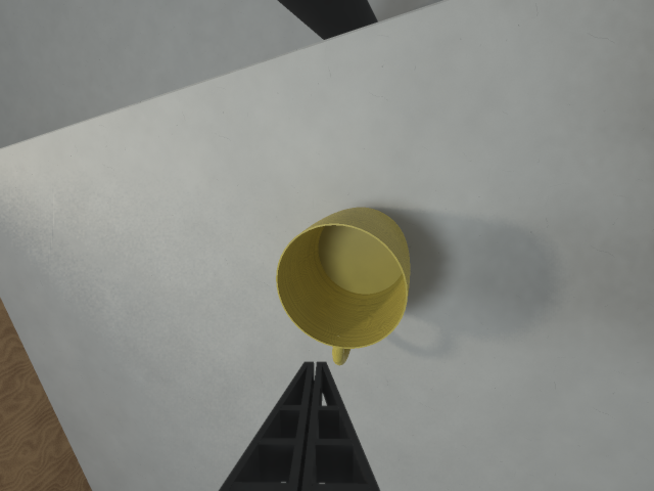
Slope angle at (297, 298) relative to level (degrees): 89
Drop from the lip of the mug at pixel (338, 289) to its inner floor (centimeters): 8.5
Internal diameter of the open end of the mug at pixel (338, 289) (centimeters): 9.7
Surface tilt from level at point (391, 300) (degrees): 85
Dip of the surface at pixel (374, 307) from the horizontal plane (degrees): 85
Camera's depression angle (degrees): 66
